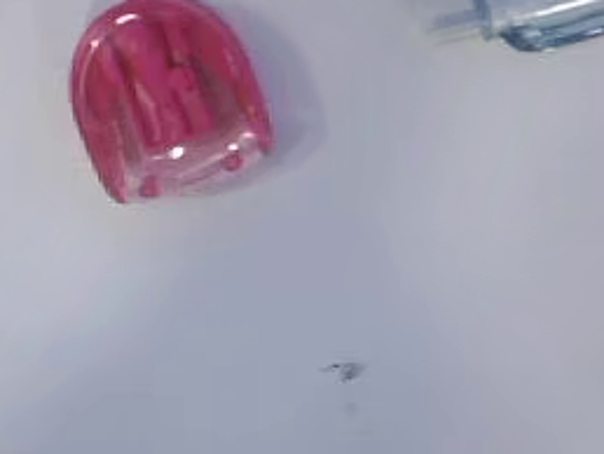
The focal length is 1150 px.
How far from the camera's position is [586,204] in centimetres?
25.0

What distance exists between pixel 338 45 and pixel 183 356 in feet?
0.26

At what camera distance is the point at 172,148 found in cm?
23.2

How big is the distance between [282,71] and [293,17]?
0.01m

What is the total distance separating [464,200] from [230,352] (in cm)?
6.3

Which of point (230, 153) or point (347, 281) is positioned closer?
point (230, 153)

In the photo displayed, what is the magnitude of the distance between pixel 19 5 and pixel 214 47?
4.5 cm

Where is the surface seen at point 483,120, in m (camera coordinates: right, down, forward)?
(0.038, -0.022, 0.246)

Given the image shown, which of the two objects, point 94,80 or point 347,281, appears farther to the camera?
point 347,281

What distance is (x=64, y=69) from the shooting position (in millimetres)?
244

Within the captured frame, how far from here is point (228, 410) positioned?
265 mm

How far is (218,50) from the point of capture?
8.93 inches

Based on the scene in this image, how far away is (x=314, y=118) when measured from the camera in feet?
0.81

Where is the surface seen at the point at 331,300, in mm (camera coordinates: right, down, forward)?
(7, 17, 257)

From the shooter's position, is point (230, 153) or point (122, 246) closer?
point (230, 153)

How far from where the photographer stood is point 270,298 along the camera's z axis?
0.26 metres

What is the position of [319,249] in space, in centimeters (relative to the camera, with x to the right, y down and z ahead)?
(0.4, 0.5, 25.4)

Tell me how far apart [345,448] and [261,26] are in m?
0.10

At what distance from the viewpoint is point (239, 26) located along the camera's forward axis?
24.2 centimetres

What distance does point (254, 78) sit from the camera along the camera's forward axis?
0.24 metres

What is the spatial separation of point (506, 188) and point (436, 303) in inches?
1.17
